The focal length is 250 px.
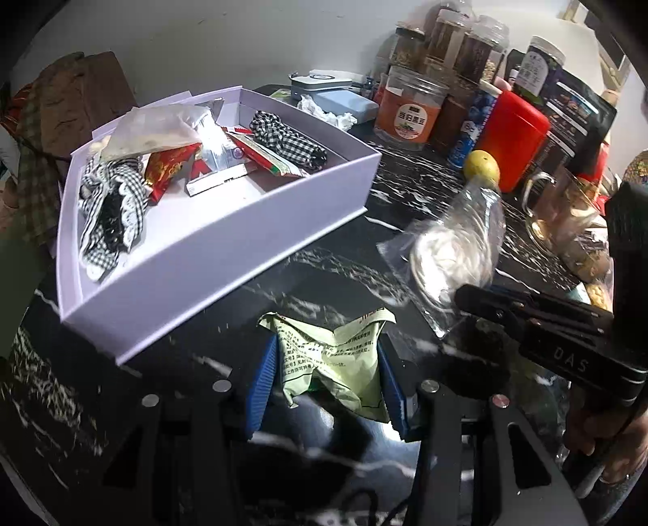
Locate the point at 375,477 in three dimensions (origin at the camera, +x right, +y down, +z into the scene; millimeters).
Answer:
(28, 114, 94)

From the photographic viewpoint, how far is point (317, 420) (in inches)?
4.37

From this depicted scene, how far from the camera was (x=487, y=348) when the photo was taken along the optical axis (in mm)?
149

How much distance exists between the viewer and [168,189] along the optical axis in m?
0.19

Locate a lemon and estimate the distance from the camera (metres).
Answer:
[483, 165], 0.250 metres

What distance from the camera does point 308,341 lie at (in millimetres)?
108

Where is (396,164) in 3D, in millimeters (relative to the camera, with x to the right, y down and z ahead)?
(88, -121, 278)

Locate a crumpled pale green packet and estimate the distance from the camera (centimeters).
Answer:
(334, 358), 10.1 centimeters

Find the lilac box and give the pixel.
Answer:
(226, 259)

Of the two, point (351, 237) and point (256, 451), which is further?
point (351, 237)

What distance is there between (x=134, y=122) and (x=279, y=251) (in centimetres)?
15.4

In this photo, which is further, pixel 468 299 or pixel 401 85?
pixel 401 85

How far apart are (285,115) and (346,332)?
21.8 centimetres

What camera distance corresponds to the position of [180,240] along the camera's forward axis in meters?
0.10

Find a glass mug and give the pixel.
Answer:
(564,206)

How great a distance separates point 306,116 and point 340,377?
0.696 feet

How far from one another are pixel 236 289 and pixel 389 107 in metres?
0.29

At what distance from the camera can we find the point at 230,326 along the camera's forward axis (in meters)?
0.14

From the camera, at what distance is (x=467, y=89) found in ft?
0.80

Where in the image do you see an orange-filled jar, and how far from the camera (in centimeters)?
(410,108), 26.1 centimeters

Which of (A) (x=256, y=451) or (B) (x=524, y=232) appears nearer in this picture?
(A) (x=256, y=451)

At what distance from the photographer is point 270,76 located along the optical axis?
0.45 m

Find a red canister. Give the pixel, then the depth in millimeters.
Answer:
(512, 135), 233 millimeters
